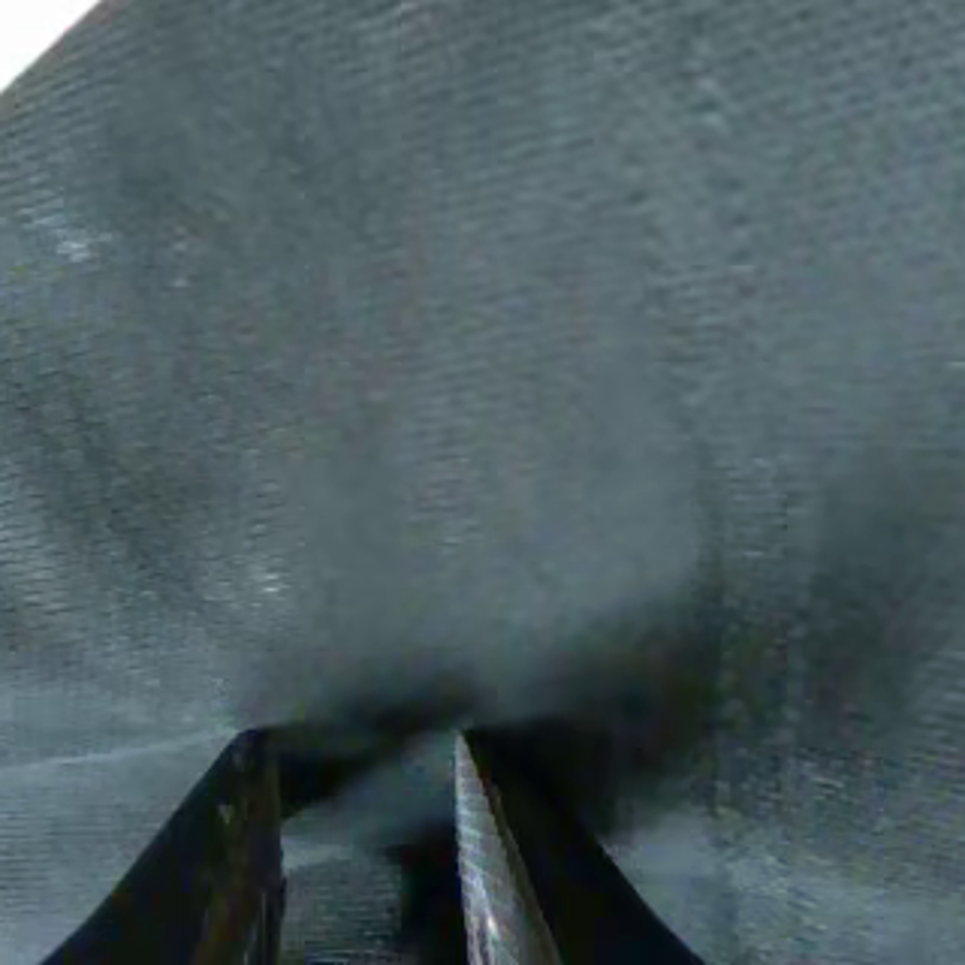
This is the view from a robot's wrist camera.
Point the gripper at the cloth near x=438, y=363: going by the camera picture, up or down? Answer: up
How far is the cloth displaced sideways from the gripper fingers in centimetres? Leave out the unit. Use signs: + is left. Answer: -0.4
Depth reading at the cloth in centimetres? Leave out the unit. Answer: 8.4
